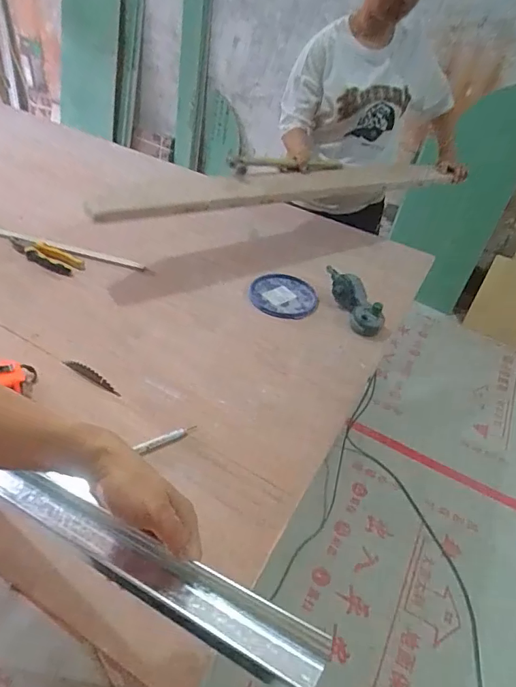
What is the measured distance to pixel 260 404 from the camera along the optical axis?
2.641ft

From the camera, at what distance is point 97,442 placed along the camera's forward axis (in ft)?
1.366

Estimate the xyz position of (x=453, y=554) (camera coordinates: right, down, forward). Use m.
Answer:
(0.616, 0.663, 1.444)

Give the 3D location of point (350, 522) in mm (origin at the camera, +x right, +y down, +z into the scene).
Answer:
(300, 577, 1483)

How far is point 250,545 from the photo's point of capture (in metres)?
0.630

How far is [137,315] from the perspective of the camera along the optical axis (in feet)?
3.032

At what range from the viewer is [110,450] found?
1.364 ft

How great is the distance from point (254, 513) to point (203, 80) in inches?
79.30

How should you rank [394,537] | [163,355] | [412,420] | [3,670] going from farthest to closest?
[412,420]
[394,537]
[3,670]
[163,355]

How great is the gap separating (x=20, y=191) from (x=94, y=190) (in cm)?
19.7

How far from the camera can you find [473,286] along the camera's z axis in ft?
8.558

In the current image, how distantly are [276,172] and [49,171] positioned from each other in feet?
2.174

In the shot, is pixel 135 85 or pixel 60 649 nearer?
pixel 60 649

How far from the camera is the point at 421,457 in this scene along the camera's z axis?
66.22 inches

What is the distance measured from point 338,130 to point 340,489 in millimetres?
1163

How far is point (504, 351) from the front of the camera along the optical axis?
2.229 metres

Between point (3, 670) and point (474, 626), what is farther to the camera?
point (474, 626)

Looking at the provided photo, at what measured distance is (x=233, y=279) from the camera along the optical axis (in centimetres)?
107.6

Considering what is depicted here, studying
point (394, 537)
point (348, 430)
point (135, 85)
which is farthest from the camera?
point (135, 85)

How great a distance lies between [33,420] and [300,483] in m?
0.417

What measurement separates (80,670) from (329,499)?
83.5cm

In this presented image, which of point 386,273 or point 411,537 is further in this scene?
point 411,537

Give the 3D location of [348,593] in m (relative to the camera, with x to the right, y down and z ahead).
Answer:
(0.261, 0.717, 1.316)
